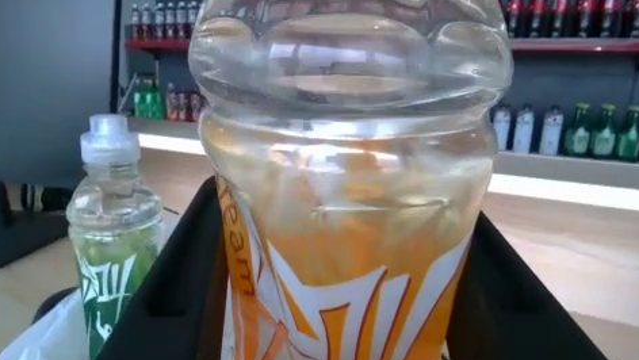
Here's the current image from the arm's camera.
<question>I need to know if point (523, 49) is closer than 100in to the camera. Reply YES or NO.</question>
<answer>YES</answer>
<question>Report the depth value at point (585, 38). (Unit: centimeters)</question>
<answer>177.7cm</answer>
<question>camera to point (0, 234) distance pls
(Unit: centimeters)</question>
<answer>71.8cm</answer>
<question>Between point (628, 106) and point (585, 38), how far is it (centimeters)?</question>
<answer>35.6cm</answer>
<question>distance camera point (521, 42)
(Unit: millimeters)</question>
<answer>1817mm</answer>
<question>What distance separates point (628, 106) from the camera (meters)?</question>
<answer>1.885m</answer>
